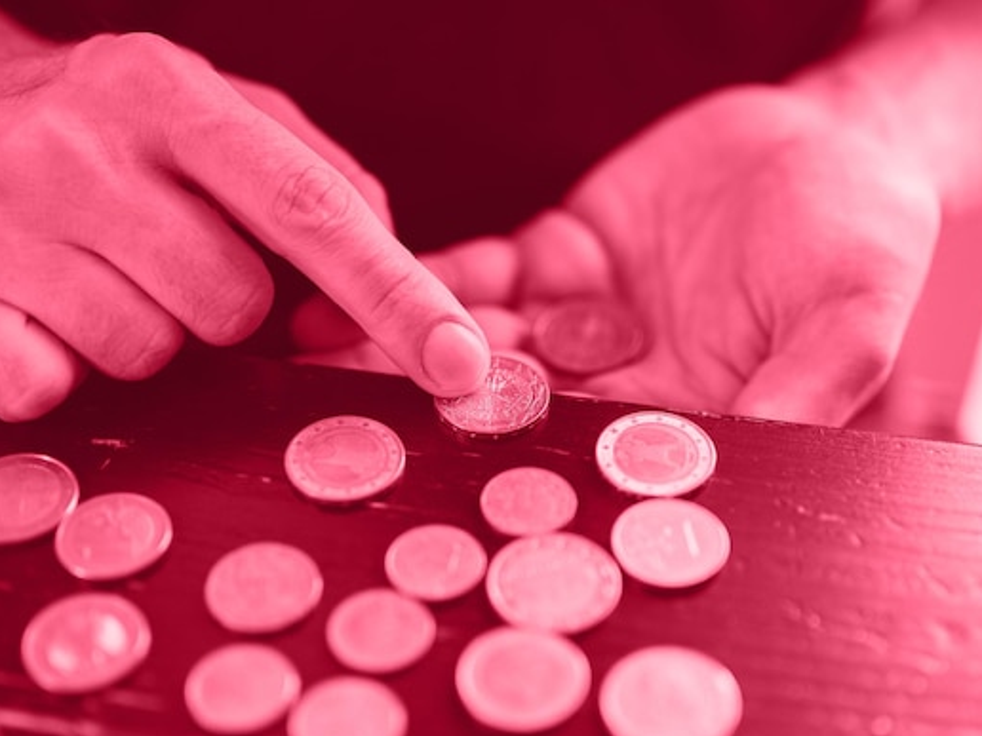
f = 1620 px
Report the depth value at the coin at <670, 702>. 275 millimeters
